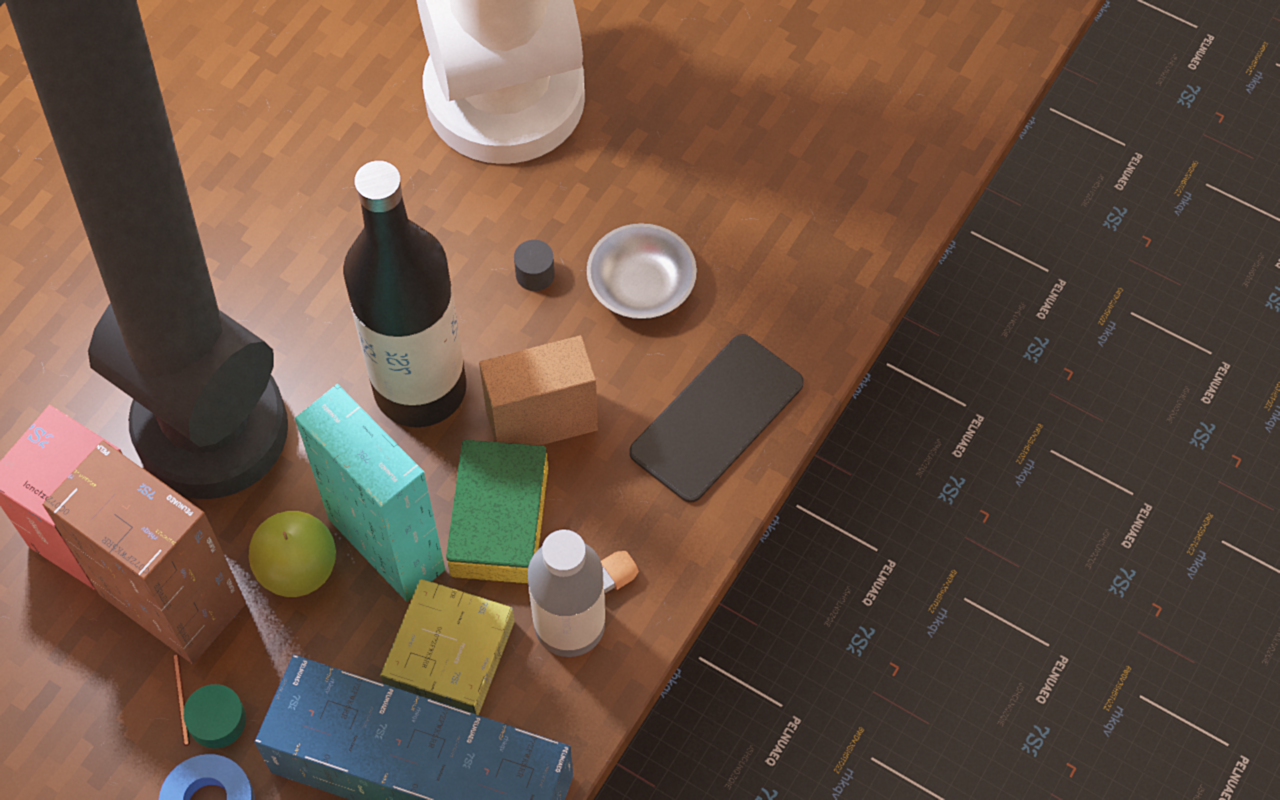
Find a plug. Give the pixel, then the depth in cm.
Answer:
(618, 570), 153.7 cm

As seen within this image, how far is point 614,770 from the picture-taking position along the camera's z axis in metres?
2.124

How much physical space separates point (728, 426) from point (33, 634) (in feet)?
1.834

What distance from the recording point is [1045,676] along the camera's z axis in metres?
2.172

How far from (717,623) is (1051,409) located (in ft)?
1.539

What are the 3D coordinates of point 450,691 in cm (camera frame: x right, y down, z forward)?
(-13.9, 21.4, 148.1)

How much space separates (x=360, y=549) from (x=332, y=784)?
0.628 feet

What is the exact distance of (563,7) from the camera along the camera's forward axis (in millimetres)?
1617

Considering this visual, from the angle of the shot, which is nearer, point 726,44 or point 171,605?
point 171,605

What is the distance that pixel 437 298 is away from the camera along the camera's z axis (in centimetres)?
146.0

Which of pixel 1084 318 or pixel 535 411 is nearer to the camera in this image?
pixel 535 411

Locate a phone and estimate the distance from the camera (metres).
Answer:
[716,418], 1.607 metres

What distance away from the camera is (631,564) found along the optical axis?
1541 mm

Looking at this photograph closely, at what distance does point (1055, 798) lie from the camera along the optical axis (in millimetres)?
2111

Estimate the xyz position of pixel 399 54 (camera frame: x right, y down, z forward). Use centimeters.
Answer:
(-21.2, -30.5, 177.9)

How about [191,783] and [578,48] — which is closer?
[191,783]

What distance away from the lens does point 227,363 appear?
4.765 feet

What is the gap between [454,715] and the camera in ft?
4.674

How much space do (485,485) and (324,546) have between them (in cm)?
13.1
